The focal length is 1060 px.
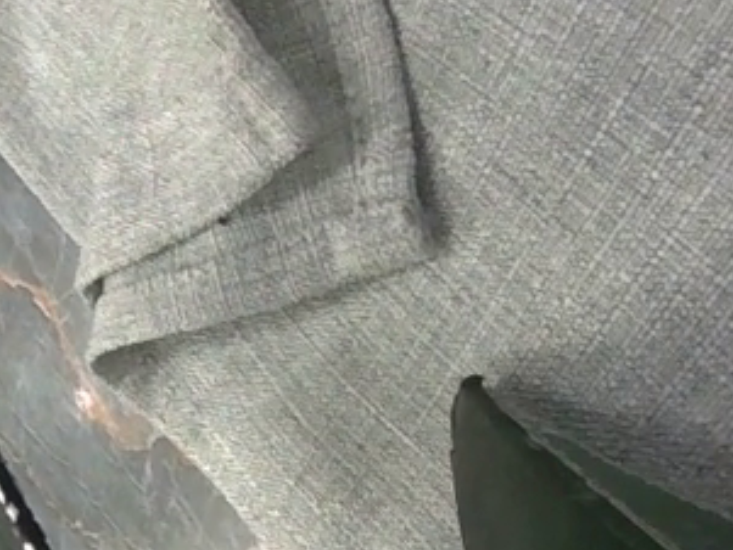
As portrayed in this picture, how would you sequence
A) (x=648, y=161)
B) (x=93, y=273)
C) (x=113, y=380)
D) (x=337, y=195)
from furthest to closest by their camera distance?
(x=113, y=380) → (x=93, y=273) → (x=337, y=195) → (x=648, y=161)

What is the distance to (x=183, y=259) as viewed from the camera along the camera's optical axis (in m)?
0.171

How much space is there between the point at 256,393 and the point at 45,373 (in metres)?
0.078

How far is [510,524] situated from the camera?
12.5cm

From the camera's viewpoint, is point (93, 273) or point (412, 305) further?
point (93, 273)

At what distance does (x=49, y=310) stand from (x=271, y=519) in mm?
84

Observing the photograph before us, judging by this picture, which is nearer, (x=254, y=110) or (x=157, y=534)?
(x=254, y=110)

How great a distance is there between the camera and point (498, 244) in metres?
0.152

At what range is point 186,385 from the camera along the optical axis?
19.2 cm

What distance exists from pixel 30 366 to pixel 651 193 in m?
0.159

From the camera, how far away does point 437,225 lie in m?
0.159

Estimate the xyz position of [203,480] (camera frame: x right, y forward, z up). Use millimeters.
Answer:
(-33, 206, -41)

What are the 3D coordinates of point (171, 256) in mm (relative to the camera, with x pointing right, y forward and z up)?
(-32, 171, 3)

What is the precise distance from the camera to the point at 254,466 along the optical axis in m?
0.184

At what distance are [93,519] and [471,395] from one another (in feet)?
0.406

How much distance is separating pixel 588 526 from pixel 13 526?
196 millimetres

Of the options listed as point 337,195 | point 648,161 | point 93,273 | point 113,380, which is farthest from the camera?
point 113,380

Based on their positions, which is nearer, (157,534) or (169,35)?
(169,35)

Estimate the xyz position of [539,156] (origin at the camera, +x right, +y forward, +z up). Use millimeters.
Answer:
(22, 146, 16)

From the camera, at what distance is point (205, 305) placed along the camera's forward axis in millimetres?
173

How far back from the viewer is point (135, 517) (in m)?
0.223

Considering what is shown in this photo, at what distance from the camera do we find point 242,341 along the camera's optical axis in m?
0.185

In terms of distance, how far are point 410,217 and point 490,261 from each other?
1.4 cm
